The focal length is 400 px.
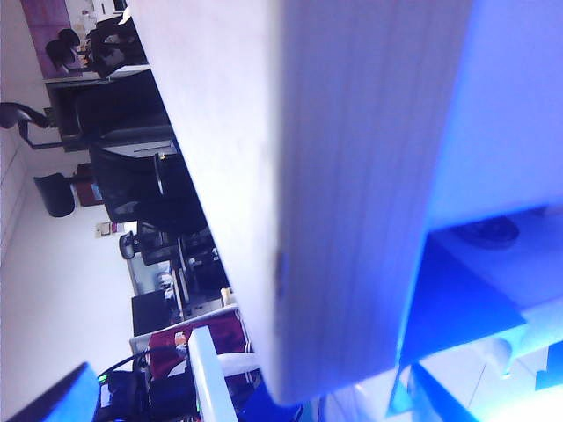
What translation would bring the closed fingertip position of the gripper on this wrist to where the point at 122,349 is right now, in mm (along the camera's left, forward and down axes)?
(1395, 3349, 1162)

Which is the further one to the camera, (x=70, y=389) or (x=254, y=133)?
(x=70, y=389)

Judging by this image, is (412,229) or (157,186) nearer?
(412,229)

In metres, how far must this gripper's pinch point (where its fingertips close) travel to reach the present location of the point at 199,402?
0.504

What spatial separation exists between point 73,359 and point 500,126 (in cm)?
395.6

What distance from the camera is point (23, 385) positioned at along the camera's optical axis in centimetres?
318.4

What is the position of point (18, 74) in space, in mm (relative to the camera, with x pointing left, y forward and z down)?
(2551, 3802, -1287)

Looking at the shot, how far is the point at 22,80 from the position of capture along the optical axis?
150.89 inches

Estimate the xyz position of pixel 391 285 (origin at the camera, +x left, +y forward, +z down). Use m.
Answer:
(-0.018, 0.069, 0.013)

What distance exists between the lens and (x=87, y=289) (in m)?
3.724

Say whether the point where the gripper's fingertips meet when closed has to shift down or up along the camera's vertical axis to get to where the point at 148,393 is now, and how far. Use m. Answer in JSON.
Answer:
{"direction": "down", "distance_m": 0.198}

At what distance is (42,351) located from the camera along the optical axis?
336.4 cm

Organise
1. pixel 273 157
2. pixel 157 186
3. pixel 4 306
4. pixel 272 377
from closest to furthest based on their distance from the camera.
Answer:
pixel 273 157, pixel 272 377, pixel 157 186, pixel 4 306

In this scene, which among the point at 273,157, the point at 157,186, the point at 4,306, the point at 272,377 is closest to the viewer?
the point at 273,157

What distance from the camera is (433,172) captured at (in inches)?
2.37

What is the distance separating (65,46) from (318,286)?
298.4 cm

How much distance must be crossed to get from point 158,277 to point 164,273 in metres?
0.067

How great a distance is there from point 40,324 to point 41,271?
21.35 inches

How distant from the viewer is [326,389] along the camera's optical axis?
0.259 feet

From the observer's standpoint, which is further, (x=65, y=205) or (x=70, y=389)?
(x=65, y=205)

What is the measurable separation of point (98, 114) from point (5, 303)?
124.30 inches

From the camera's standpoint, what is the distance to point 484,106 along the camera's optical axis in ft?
0.208

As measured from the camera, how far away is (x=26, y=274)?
375.8 centimetres

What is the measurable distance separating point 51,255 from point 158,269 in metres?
1.113

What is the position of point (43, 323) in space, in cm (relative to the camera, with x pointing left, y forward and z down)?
(211.9, 350.3, 99.8)

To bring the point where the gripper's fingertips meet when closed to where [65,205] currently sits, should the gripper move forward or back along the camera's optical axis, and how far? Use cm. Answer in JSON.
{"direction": "forward", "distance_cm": 188.6}

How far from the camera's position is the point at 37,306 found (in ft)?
11.778
